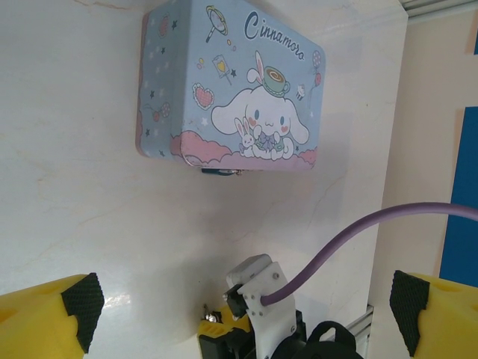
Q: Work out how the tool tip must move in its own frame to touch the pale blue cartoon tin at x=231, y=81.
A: left: 0.9 centimetres, then up: 3.8 centimetres, then forward: 16.4 centimetres
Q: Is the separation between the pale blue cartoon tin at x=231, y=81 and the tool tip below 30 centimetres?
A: yep
